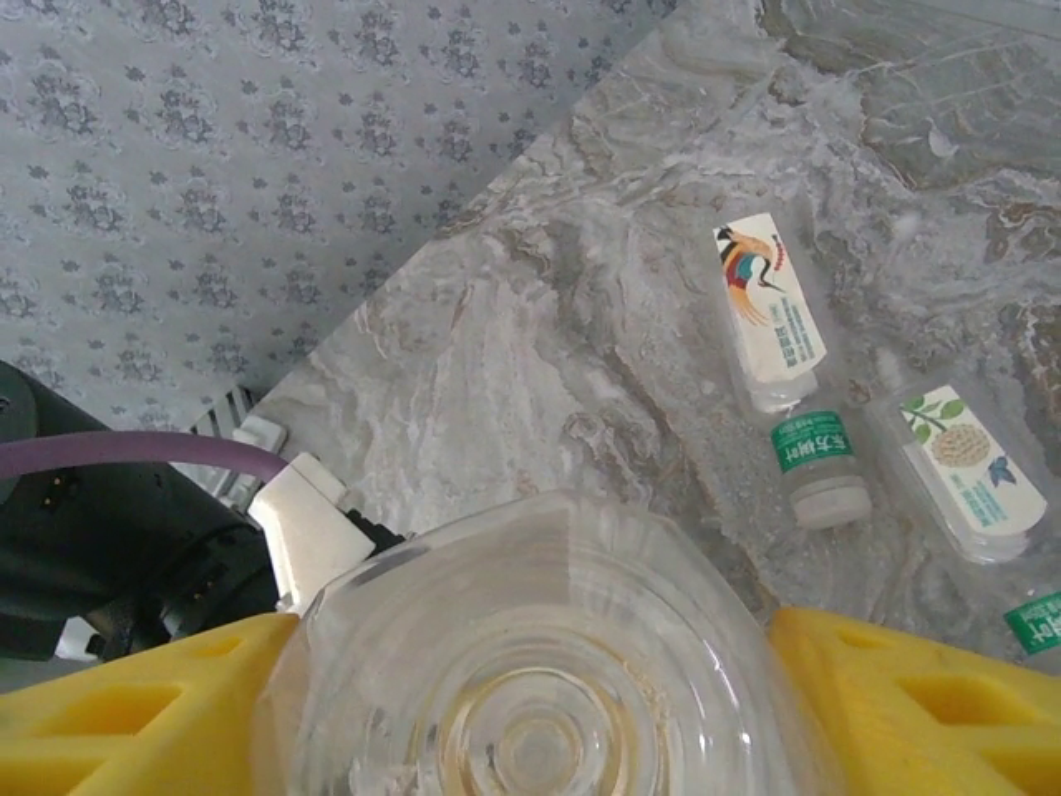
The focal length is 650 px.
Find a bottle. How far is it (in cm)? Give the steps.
Position in the image: (783, 365)
Edge pixels: (748, 215), (823, 528)
Size in pixels = √((823 − 748)² + (528 − 215)²) = 322 px
Real size ≈ 20.1 cm
Depth = focal length × real size / size in pixels = 650 × 20.1 / 322 = 40.6 cm
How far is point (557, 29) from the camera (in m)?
0.672
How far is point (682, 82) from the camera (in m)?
0.606
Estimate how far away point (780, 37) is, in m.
0.572
